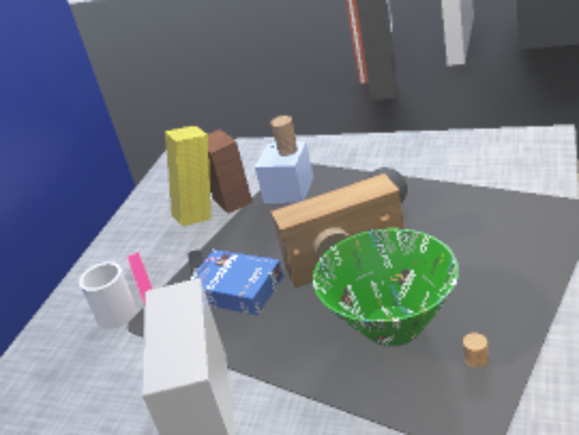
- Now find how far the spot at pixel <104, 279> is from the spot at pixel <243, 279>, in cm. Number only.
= 17.8
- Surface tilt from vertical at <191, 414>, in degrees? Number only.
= 0
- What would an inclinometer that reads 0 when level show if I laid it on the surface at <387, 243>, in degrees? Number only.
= 64
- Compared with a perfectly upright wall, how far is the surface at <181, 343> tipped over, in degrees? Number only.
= 90
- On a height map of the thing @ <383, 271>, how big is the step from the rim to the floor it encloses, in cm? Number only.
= 7.3
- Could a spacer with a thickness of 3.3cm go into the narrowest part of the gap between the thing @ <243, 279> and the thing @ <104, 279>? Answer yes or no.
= Yes.
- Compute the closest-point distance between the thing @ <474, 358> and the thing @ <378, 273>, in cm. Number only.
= 3.3
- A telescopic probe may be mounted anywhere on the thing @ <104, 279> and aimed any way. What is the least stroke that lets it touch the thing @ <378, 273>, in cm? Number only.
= 24.1
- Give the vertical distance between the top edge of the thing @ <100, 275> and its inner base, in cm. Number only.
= 5.4
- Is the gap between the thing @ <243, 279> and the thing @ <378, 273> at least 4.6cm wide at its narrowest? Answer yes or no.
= Yes.
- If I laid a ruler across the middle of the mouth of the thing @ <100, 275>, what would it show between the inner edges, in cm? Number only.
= 4.5
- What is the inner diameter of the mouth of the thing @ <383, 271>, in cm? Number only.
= 13.8
